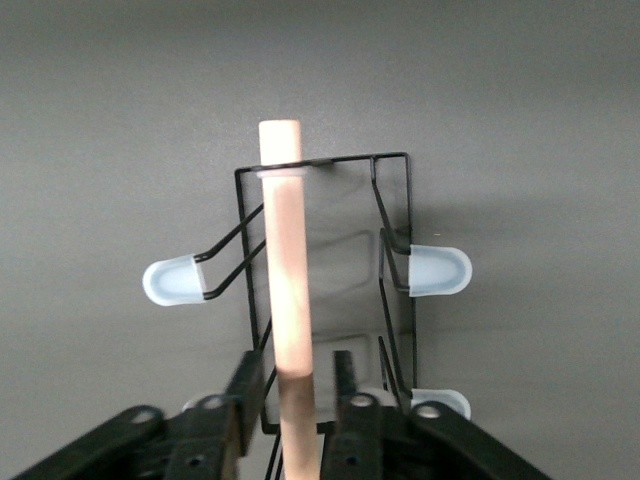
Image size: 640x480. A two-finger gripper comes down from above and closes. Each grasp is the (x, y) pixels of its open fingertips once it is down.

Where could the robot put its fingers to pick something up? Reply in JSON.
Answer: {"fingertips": [[204, 293], [258, 263]]}

